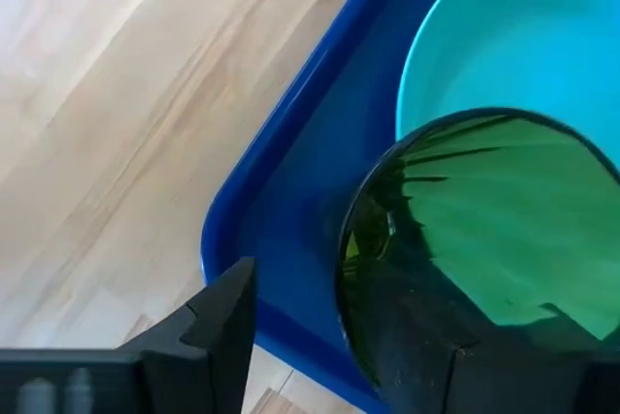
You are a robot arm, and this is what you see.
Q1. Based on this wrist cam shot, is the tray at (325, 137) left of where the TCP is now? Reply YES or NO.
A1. NO.

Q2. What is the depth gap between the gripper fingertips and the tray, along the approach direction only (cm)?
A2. 16.5cm.

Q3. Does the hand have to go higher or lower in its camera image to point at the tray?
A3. Up.

